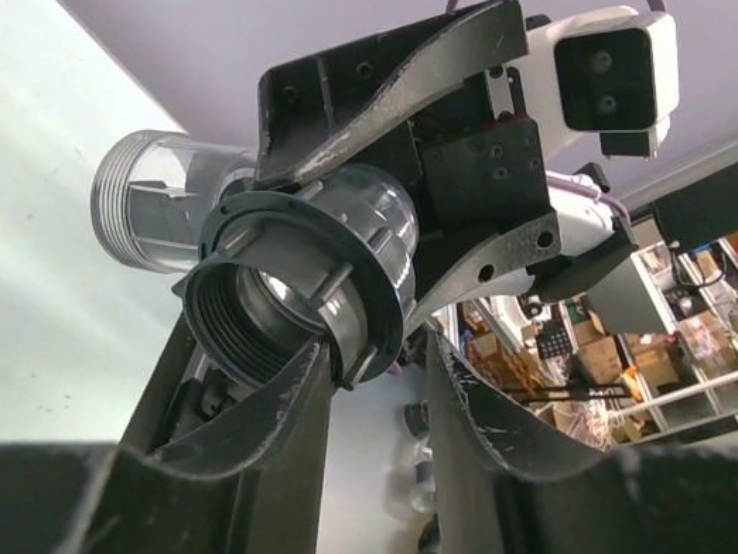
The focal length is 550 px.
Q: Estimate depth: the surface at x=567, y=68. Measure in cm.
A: 23.1 cm.
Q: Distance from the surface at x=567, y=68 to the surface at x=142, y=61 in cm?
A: 65.8 cm.
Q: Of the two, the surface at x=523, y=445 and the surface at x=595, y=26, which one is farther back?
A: The surface at x=595, y=26.
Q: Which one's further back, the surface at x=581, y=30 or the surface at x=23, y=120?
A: The surface at x=23, y=120.
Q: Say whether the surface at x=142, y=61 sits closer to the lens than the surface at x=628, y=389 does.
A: Yes.
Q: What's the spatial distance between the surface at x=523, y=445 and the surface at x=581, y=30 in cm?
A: 20.6 cm.
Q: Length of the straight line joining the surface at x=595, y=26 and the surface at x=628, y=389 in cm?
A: 420.3 cm.
